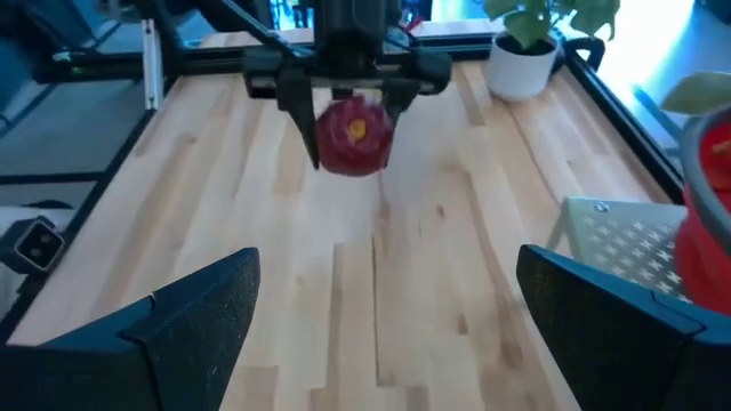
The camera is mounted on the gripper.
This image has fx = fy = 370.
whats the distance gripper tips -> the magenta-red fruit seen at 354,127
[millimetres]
201
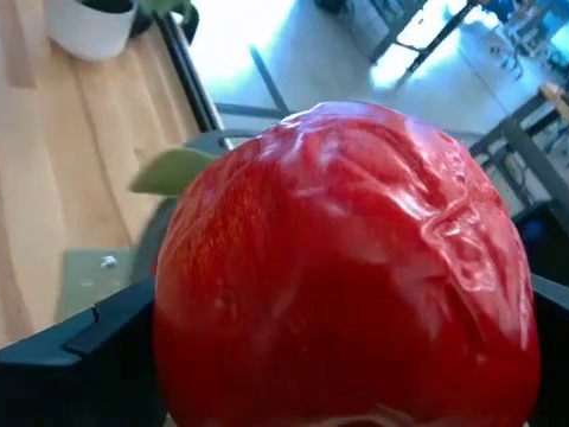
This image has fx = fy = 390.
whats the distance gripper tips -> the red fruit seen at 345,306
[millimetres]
49
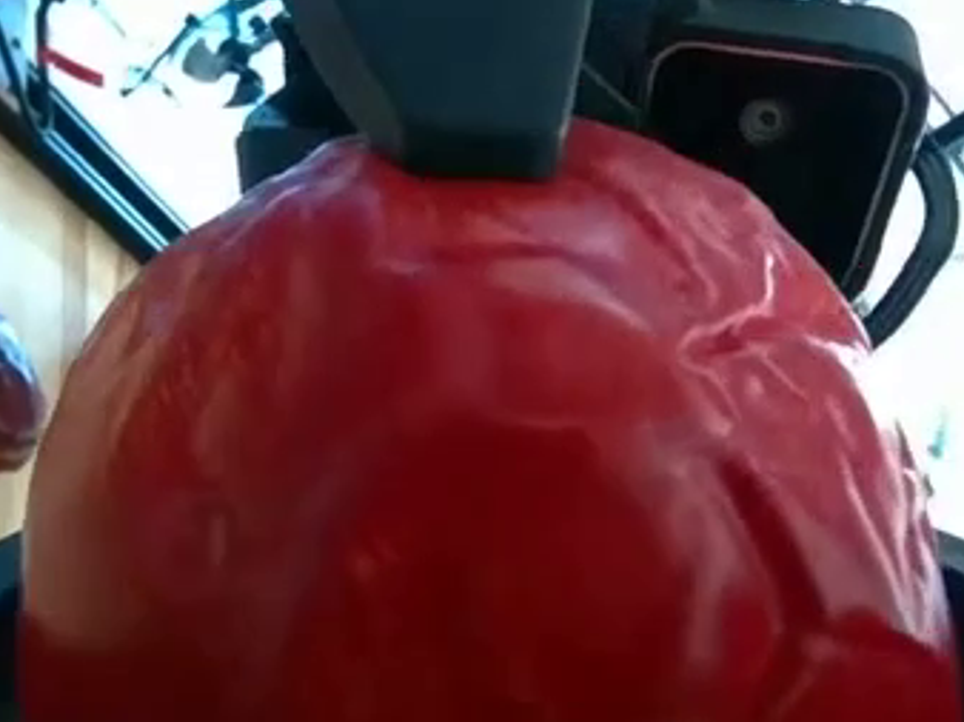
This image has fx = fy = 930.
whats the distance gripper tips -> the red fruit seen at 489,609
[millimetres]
49
